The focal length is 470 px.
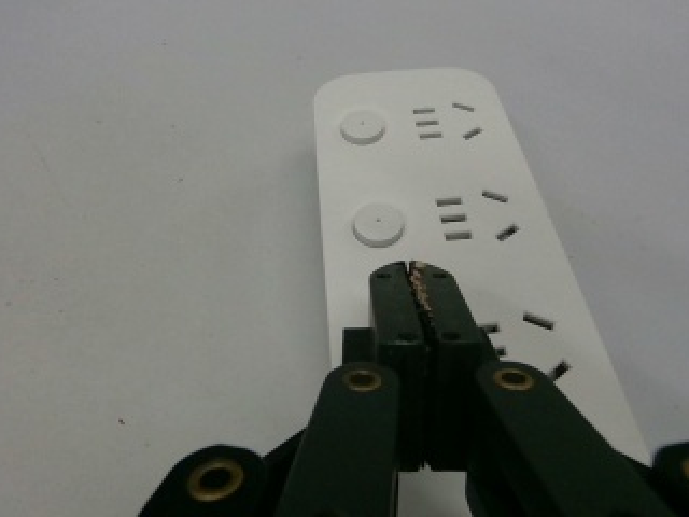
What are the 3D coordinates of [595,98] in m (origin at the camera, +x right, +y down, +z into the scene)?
(0.116, -0.074, 0.210)

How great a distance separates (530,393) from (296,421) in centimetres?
8.9

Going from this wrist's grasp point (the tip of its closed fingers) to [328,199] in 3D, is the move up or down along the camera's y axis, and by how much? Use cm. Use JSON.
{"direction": "up", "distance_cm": 2.4}

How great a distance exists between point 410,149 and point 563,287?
2.54 inches

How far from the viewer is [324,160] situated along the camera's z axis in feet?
0.501

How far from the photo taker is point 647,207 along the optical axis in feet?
0.573

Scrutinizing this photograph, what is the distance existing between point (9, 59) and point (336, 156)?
0.653 feet

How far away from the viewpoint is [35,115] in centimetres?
21.7

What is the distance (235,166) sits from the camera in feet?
0.637

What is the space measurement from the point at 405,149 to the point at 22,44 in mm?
222

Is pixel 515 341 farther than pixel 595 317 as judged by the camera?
No

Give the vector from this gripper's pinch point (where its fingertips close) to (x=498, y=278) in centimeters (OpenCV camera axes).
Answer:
(2.8, -0.1, 1.2)

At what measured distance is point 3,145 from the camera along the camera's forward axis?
0.679 ft

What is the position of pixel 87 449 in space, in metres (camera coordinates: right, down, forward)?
(-0.073, 0.055, 0.137)

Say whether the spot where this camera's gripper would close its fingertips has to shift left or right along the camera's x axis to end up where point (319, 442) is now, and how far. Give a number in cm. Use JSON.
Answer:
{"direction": "left", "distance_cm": 1.7}

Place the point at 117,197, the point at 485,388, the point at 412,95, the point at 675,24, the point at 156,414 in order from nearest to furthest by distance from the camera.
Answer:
1. the point at 485,388
2. the point at 156,414
3. the point at 412,95
4. the point at 117,197
5. the point at 675,24

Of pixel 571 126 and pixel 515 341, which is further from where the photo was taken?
pixel 571 126

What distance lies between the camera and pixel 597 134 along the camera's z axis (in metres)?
0.197

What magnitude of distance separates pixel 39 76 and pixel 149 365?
171 mm

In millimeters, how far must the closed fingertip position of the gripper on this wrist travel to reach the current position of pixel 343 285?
21

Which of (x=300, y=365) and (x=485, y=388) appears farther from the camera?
(x=300, y=365)

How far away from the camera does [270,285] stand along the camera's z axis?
0.163m

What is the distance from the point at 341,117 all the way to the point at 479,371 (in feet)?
0.384

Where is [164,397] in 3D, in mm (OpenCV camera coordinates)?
(-54, 42, 144)

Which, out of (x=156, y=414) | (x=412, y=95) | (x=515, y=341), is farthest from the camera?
(x=412, y=95)

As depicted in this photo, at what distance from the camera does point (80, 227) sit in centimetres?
18.1

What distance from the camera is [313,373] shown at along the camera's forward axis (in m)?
0.145
